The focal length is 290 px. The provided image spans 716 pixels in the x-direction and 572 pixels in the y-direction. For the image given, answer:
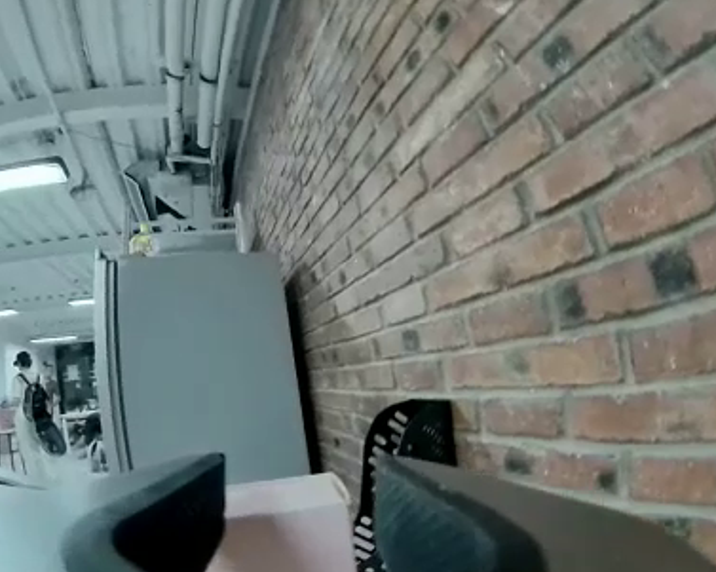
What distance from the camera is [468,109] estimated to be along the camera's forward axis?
0.359 meters

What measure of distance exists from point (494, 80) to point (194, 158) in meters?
1.828

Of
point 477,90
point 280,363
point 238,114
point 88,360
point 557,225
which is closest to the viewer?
point 557,225

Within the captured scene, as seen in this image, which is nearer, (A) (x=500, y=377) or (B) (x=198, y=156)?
(A) (x=500, y=377)

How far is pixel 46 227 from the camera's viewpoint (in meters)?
1.910

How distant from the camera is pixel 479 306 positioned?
37.1 cm

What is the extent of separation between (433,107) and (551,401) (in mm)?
416

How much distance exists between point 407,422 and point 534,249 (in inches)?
12.51

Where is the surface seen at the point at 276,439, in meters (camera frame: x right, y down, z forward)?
(-0.215, 0.428, 0.702)

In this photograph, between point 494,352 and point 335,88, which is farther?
point 335,88

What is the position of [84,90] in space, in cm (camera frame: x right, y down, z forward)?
(-153.6, -126.1, 107.5)

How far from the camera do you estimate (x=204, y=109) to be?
1257 millimetres

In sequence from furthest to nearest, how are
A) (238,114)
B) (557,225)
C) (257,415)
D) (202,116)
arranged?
(238,114), (202,116), (257,415), (557,225)

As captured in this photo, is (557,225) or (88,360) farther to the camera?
(88,360)

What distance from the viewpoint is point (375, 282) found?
56.8 cm

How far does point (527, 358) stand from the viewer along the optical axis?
1.030 ft

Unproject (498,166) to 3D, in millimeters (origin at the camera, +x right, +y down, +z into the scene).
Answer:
(172, -144, 334)

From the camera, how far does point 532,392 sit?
11.99 inches

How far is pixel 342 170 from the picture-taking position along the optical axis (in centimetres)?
64.7

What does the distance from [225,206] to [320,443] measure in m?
2.089

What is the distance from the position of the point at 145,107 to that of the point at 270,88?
0.871 metres

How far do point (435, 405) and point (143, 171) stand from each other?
236.3 cm

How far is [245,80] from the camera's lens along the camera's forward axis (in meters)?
1.527
